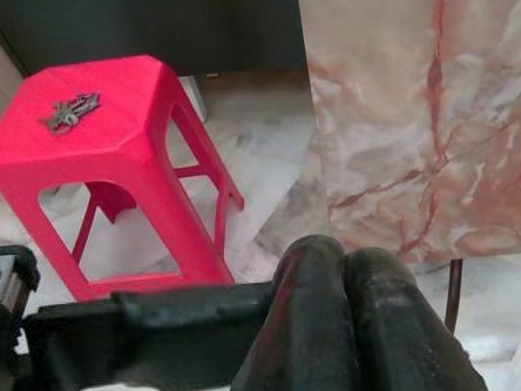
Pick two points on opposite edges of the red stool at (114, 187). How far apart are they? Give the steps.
True size ~ 38.3 cm
Edge pixels: (31, 233), (208, 137)
Apparent size = sqrt((208 - 31)**2 + (233 - 137)**2) = 201 px
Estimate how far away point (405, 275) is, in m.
0.084
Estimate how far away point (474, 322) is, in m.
0.921
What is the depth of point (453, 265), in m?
0.813
